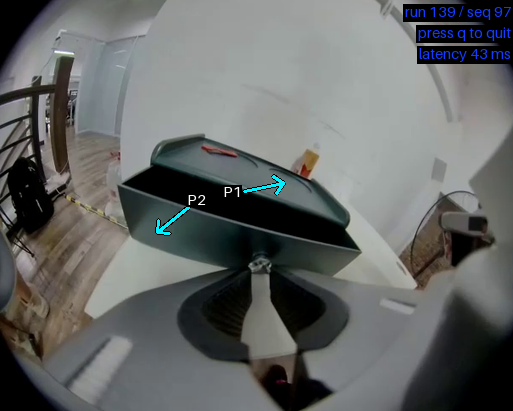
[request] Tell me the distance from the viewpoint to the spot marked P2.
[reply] 0.106 metres
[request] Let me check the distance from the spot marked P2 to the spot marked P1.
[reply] 0.166 metres
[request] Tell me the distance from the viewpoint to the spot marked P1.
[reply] 0.180 metres
